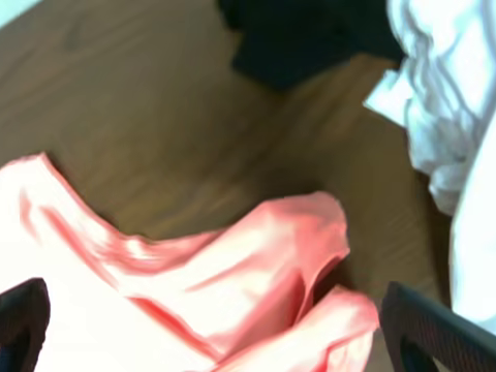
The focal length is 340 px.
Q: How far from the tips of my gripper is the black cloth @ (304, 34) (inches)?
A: 10.2 in
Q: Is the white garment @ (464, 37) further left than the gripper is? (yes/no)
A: No
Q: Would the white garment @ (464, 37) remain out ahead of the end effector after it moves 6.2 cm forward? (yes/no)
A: Yes
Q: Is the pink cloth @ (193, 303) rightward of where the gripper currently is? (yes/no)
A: No
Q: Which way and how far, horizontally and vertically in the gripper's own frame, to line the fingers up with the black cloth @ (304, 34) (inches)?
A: 2.9 in right, 2.7 in up
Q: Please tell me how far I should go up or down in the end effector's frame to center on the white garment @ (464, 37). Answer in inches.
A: 2.7 in up
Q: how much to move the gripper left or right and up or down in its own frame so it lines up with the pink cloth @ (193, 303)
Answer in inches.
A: 0.7 in left, 4.8 in down
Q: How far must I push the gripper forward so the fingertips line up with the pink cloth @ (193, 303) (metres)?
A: 0.127 m
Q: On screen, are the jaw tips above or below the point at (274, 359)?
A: Above
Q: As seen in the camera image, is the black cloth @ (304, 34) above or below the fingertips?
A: Above
